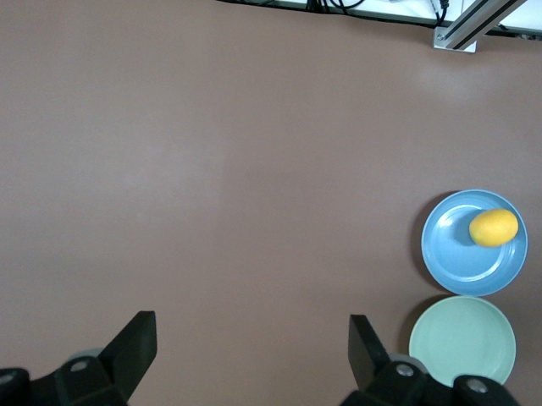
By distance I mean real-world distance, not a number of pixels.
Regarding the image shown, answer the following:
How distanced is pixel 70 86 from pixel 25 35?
127 millimetres

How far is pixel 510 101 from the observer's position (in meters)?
0.620

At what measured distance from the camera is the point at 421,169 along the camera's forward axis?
618 mm

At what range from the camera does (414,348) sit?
601 mm

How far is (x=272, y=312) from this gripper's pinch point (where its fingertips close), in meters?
0.470

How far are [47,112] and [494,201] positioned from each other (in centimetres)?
84.9

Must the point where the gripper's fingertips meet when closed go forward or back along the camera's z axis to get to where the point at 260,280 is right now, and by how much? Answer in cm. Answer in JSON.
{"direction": "forward", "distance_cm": 45.0}

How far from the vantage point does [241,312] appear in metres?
0.614

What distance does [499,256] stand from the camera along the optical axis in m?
0.606

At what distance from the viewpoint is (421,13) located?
0.612 metres

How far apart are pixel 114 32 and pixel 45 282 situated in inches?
19.21

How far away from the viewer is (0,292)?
0.609 meters

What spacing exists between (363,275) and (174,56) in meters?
0.546

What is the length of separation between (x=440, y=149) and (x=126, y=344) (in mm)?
641

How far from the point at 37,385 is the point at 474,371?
2.362ft

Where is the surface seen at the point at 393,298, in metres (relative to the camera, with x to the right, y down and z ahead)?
(0.226, 0.173, 0.617)

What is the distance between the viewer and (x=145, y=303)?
61.2 centimetres

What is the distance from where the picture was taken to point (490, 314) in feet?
1.959

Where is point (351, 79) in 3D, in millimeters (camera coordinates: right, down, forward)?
(146, -240, 618)

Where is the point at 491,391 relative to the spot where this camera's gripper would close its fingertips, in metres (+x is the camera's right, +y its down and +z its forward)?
(0.073, -0.009, -0.071)

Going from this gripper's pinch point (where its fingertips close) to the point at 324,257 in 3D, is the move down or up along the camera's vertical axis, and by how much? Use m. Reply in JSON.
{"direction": "down", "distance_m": 0.033}

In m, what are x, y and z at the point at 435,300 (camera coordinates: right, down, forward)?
(0.307, 0.178, 0.617)
